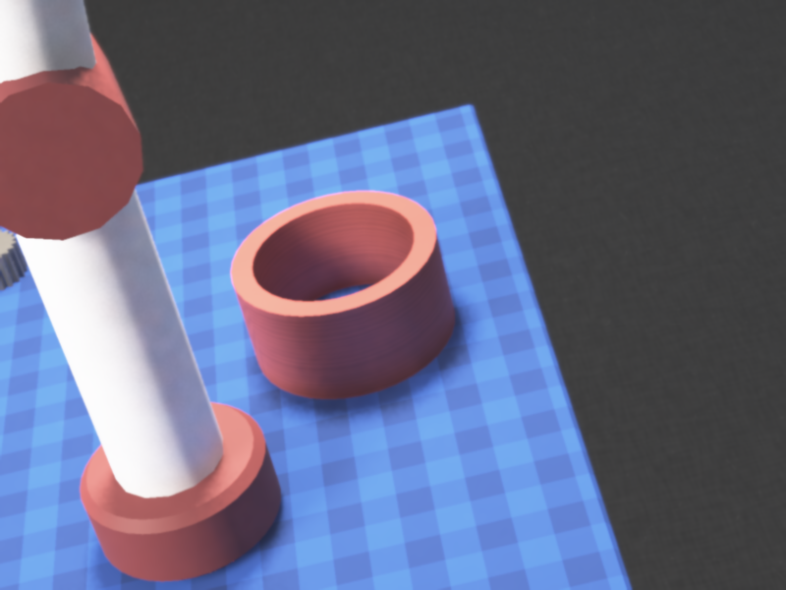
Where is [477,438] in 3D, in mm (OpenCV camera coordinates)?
(36, 61, 713)

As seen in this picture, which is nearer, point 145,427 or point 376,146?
point 145,427

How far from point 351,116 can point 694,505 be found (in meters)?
1.008

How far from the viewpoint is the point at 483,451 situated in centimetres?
70.6

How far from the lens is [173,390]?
25.51 inches

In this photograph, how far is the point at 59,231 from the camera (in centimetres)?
58.3

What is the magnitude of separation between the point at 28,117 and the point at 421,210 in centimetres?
25.6

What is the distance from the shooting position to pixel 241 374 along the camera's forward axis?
2.570ft

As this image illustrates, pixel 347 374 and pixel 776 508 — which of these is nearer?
pixel 347 374

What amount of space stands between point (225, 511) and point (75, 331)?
0.098 m

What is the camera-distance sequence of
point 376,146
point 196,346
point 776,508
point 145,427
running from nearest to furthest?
point 145,427, point 196,346, point 376,146, point 776,508

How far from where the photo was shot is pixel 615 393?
1.898 meters

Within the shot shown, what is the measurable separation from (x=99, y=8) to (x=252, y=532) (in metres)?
2.482

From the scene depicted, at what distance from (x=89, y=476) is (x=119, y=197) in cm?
15.5

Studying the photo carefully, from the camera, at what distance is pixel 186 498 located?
0.667 m

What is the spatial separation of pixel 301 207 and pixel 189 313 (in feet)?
0.275

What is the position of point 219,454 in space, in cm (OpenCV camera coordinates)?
(-7.1, 6.5, 68.1)

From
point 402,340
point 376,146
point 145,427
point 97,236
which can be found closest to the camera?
point 97,236

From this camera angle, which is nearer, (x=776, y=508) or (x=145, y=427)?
(x=145, y=427)

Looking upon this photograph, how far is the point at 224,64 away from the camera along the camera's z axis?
275.5 cm

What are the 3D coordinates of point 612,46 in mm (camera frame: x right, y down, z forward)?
(333, -376, 2537)

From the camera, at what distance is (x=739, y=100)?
2.341 m

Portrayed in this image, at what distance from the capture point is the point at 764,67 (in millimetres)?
2399
